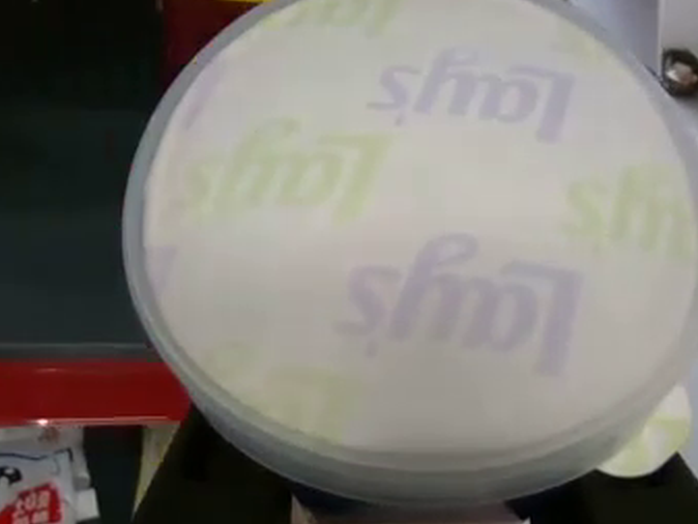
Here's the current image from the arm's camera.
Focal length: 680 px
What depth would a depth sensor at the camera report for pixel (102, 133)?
About 58.5 centimeters
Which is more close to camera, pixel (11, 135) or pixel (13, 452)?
Pixel (11, 135)
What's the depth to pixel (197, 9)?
About 30.7 centimeters
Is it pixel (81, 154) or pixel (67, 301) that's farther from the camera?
Pixel (81, 154)
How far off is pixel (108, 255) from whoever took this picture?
About 45.8 centimeters
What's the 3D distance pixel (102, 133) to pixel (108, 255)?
About 17.2 centimeters
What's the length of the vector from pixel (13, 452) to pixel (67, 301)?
About 39.9 centimeters
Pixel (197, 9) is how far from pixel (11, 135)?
About 32.5 centimeters
